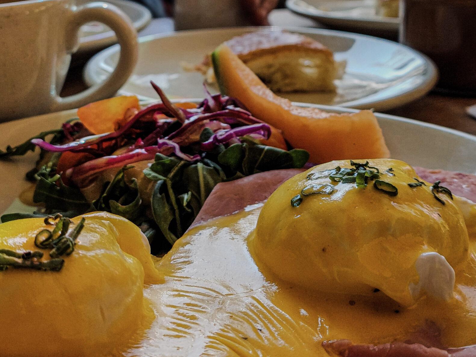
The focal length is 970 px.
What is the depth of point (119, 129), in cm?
41.5
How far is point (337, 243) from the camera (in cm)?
29.4
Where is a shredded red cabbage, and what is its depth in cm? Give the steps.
Pixel: (161, 134)
Opposite edges: (38, 146), (265, 123)
Size in pixels = sqrt((265 - 38)^2 + (146 - 123)^2) = 228 px
Physical size: about 9.6 cm
Distance = focal length * physical size / size in pixels = 970 * 9.6 / 228 = 40.8 cm
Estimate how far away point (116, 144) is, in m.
0.413
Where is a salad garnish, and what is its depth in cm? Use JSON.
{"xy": [150, 164], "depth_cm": 39.2}
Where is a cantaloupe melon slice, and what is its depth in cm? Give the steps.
Pixel: (301, 119)
Opposite edges: (212, 67), (385, 158)
Size in pixels = sqrt((385 - 212)^2 + (158 - 67)^2) = 195 px
Physical size: about 8.1 cm
Distance = focal length * physical size / size in pixels = 970 * 8.1 / 195 = 40.3 cm
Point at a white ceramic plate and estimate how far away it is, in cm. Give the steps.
Pixel: (358, 86)
Opposite edges: (90, 62), (436, 74)
Size in pixels = sqrt((436 - 90)^2 + (74 - 62)^2) = 346 px
Physical size: about 19.3 cm
Distance = focal length * physical size / size in pixels = 970 * 19.3 / 346 = 54.1 cm
